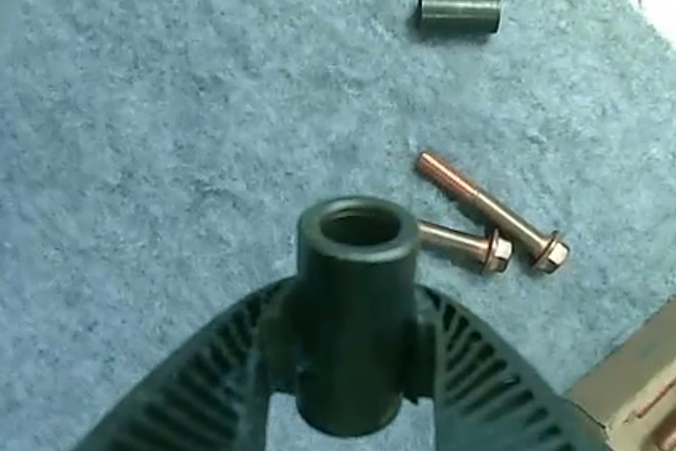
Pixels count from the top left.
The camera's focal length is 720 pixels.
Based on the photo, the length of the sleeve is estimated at 3.7 cm.
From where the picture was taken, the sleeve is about 9.8 cm away.
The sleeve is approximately 1.9 cm in width.
